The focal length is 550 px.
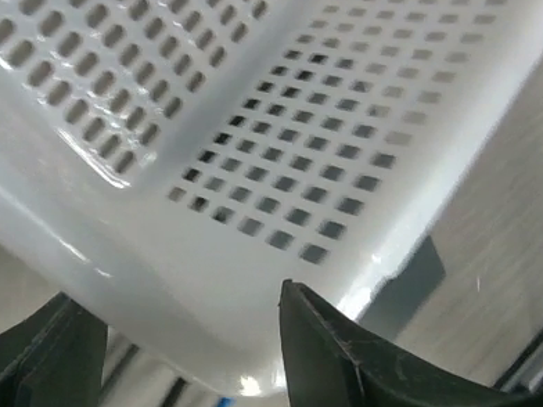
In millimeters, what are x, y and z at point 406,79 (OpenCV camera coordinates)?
(50, -46, 211)

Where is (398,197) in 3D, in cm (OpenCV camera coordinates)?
(4.1, -0.2, 18.5)

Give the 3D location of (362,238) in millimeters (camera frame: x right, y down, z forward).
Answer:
(29, 12, 180)

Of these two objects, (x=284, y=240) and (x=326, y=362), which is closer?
(x=326, y=362)

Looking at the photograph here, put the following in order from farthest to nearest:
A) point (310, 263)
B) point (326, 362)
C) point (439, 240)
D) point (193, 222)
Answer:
1. point (439, 240)
2. point (193, 222)
3. point (310, 263)
4. point (326, 362)

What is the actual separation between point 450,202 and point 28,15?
11.38 inches

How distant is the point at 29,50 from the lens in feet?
0.606

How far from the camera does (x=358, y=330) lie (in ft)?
0.347

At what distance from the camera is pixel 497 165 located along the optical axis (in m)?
0.408

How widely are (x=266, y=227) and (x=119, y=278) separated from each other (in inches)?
2.89

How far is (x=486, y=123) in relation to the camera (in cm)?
20.2

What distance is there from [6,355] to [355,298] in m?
0.114

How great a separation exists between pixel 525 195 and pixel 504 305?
0.086 metres

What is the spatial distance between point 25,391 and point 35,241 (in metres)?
0.047

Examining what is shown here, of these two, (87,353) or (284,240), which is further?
(284,240)

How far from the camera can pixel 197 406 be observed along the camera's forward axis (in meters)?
0.266

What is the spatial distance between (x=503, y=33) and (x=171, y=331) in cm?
16.0

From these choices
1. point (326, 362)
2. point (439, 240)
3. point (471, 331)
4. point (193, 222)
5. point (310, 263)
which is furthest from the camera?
point (471, 331)

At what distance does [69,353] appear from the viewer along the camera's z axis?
0.101m

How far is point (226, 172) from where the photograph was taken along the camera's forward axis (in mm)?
212

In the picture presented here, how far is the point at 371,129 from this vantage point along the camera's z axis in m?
0.206

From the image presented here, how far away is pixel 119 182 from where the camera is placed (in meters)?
0.212

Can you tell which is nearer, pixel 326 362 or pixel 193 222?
pixel 326 362
